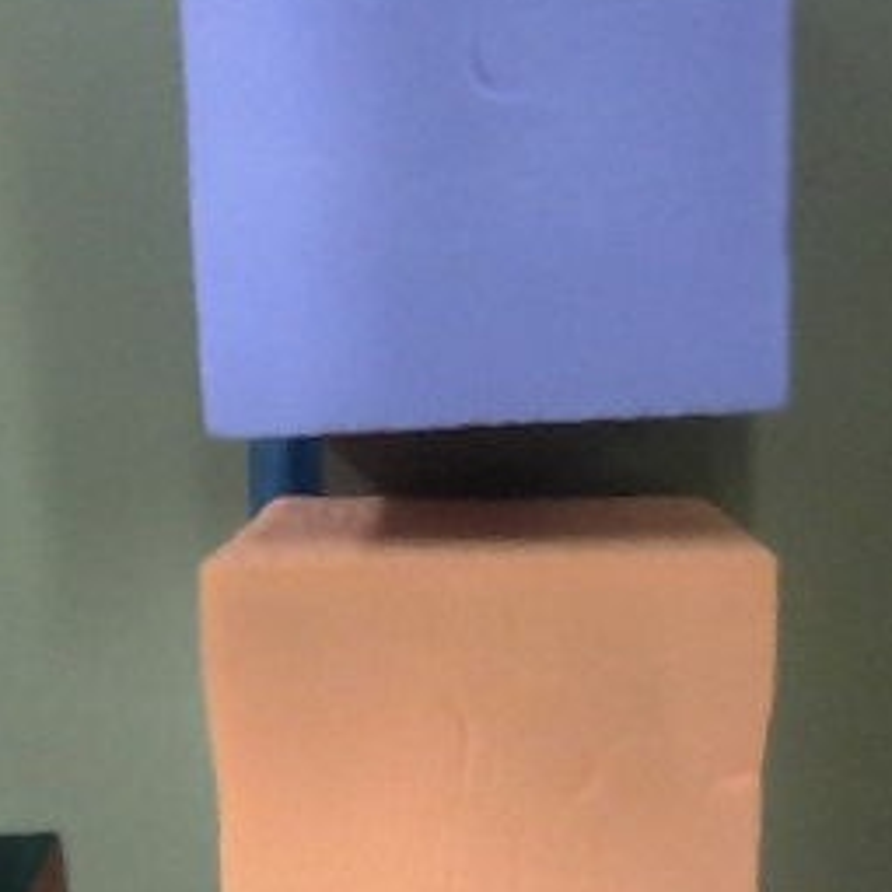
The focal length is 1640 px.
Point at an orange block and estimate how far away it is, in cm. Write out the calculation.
Location: (494, 708)
Edge pixels: (222, 811), (757, 811)
Size in pixels = 757 - 222 = 535 px
Actual size ≈ 5.6 cm
Depth = focal length * actual size / size in pixels = 1640 * 5.6 / 535 = 17.2 cm
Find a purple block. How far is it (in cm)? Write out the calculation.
Location: (487, 22)
Edge pixels: (191, 127), (784, 94)
Size in pixels = sqrt((784 - 191)^2 + (127 - 94)^2) = 594 px
Actual size ≈ 5.9 cm
Depth = focal length * actual size / size in pixels = 1640 * 5.9 / 594 = 16.3 cm
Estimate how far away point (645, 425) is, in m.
0.226
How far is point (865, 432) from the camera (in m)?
0.225
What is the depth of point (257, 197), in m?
0.164
